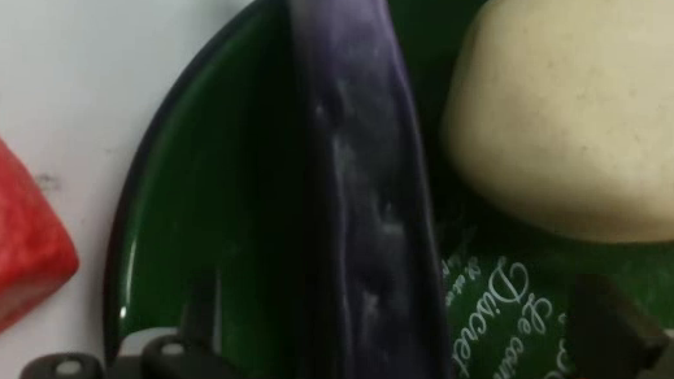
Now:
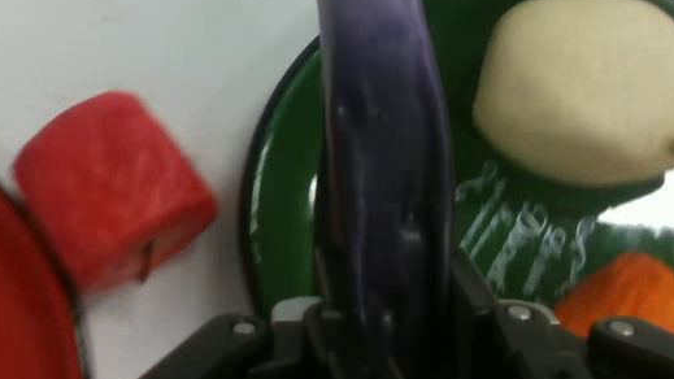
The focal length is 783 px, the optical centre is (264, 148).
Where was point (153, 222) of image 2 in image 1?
out of view
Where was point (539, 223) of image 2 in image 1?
[517, 290]
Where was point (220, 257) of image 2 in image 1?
[88, 319]
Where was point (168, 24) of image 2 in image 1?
out of view
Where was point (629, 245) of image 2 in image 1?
hidden
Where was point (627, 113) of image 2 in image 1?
[661, 156]
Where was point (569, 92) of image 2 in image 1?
[579, 122]
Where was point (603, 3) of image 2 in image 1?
out of view
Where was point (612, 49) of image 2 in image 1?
[642, 62]
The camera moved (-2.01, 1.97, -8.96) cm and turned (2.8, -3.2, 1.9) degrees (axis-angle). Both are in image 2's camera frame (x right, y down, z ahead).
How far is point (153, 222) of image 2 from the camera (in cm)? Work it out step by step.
Match in image 1: out of view, so can't triangulate
Estimated depth ≈ 27.8 cm
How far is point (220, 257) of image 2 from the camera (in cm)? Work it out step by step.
Match in image 1: (88, 319)
Lens distortion: small
Without the rotation = (88, 319) rotated by (-2.8, 3.2, -1.9) degrees = (138, 363)
Disparity in y = 363 - 257 = 106 px
Pixels from centre = 363 - 148 = 215 px
Depth = (focal length * move down - pixels from centre * move ahead) / disparity = (783 * 1.97 - 215 * (-8.96)) / 106 = (1542.51 - (-1926.4)) / 106 = 3468.91 / 106 = 32.7 cm
